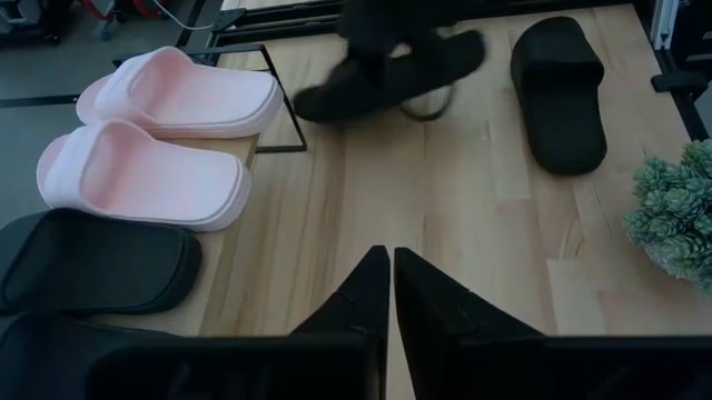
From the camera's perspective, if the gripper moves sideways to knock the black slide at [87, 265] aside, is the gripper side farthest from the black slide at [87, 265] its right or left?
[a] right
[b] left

[a] right

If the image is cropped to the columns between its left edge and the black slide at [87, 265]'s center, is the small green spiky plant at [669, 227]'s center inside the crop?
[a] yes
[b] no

[b] no

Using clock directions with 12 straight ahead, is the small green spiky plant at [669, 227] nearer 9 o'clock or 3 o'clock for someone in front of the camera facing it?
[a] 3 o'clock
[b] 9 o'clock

[b] 9 o'clock

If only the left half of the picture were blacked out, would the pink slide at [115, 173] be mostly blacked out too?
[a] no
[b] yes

[b] yes

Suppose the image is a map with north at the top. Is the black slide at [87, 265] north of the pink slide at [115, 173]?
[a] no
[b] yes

[a] no

